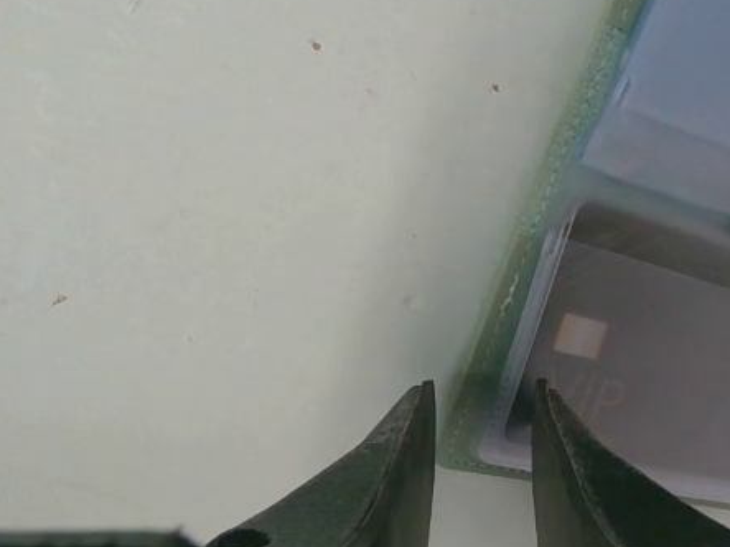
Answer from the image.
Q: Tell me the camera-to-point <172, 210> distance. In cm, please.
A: That's 13.7 cm.
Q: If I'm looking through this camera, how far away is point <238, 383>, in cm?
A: About 15.2 cm.
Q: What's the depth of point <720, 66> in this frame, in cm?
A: It's about 12.7 cm away.
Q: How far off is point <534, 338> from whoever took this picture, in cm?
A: 14.3 cm, roughly.
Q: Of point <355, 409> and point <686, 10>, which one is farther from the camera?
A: My answer is point <355, 409>.
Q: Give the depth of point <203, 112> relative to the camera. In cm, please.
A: Roughly 13.1 cm.
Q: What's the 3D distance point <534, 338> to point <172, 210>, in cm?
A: Around 7.4 cm, point to point.
